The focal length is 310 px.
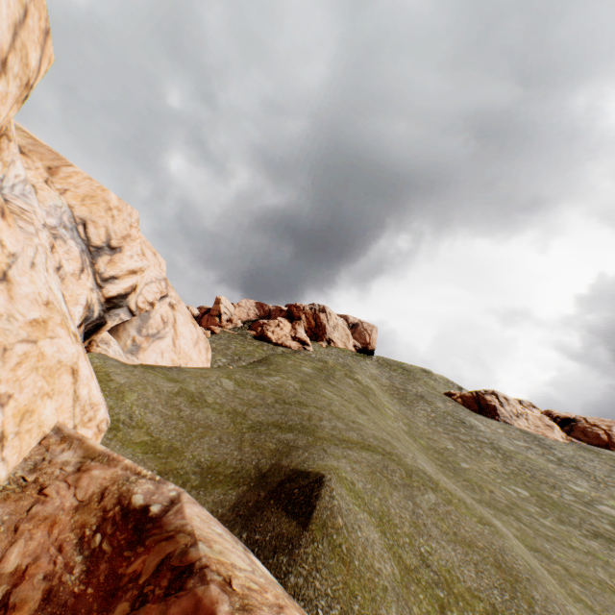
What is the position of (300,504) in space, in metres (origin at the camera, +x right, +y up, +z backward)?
(-0.15, -4.05, -6.30)

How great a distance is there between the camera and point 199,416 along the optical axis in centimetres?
1144

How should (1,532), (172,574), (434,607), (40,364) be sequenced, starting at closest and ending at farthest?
(172,574) < (1,532) < (434,607) < (40,364)

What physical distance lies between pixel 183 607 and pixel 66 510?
314 centimetres

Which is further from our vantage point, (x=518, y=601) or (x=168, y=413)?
(x=168, y=413)

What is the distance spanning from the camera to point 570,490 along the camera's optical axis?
74.2 feet

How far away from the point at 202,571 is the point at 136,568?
4.41ft

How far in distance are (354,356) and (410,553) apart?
208ft

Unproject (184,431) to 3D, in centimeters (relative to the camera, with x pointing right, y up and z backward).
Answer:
(-406, -412, -1018)

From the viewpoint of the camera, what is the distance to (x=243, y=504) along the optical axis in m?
6.83

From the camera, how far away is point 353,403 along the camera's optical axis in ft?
67.5

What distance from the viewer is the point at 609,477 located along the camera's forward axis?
2870 centimetres

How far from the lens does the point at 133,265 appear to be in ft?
45.1

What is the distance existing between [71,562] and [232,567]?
2373mm

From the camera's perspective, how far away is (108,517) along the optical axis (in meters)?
4.98

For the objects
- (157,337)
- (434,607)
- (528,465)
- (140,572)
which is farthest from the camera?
(528,465)

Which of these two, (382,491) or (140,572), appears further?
(382,491)

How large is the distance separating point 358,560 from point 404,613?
93cm

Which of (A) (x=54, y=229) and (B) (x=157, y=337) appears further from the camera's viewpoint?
(B) (x=157, y=337)

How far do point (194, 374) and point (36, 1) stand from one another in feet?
44.7

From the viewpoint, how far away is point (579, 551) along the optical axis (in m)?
14.2

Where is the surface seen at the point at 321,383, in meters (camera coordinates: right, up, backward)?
(1.01, -5.54, -22.30)

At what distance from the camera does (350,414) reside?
15.4 meters
